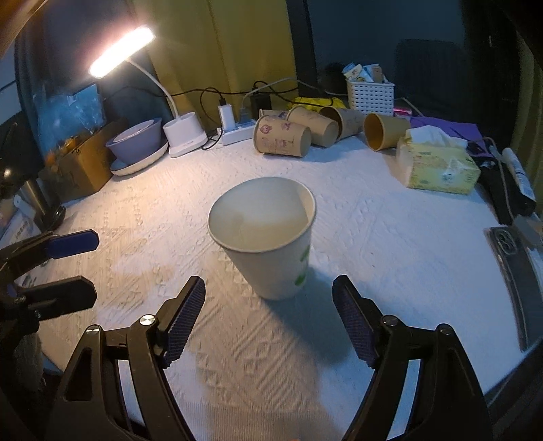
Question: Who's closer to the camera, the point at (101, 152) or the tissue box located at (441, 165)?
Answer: the tissue box located at (441, 165)

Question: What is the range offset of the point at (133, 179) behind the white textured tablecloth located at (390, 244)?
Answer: approximately 0.210 meters

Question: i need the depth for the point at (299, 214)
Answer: approximately 0.149 meters

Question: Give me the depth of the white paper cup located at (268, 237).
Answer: approximately 0.166 meters

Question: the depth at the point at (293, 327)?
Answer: approximately 0.148 meters

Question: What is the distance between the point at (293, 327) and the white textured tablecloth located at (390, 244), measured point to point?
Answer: approximately 0.126 meters

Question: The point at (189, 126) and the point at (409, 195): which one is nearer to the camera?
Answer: the point at (409, 195)

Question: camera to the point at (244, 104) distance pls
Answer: approximately 0.437 meters

